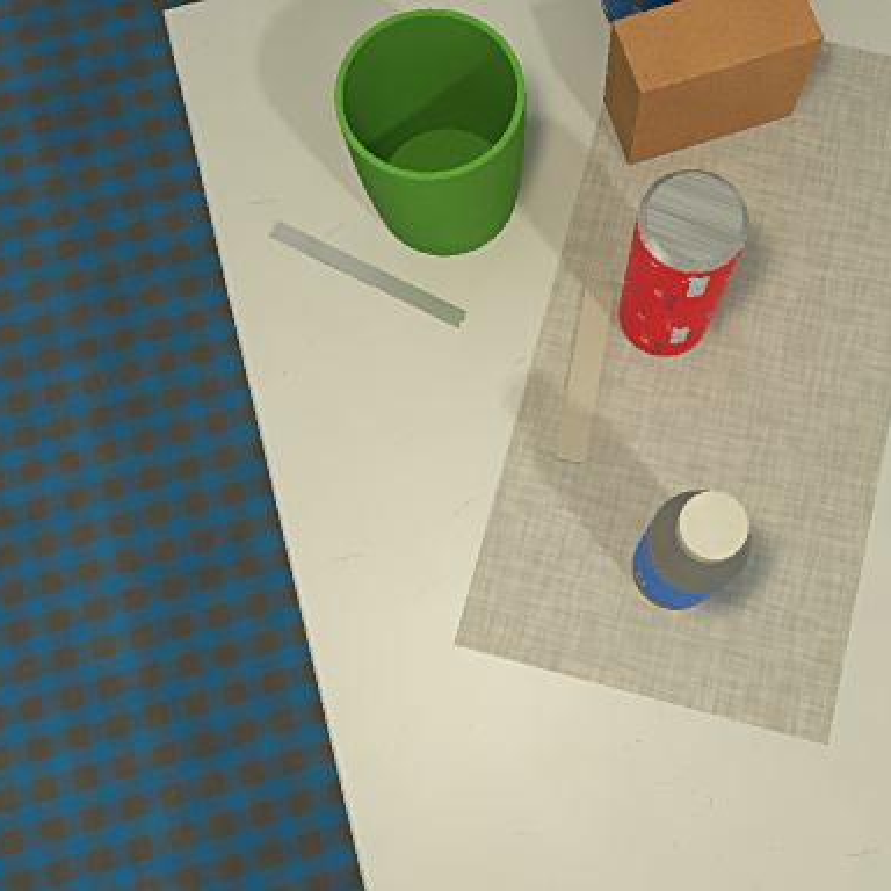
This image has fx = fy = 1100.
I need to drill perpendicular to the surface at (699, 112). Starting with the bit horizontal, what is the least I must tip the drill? 0 deg
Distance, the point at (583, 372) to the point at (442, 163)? 6.2 in
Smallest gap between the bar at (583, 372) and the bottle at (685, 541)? 2.1 in
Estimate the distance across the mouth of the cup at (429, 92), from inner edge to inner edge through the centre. 3.6 in
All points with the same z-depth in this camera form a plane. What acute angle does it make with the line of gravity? 75 deg
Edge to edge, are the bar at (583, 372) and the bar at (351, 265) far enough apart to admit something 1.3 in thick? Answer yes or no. Yes
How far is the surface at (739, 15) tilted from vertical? 90 deg
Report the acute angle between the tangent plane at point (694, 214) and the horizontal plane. 0 deg
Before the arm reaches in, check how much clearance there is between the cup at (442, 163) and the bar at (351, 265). 0.8 in
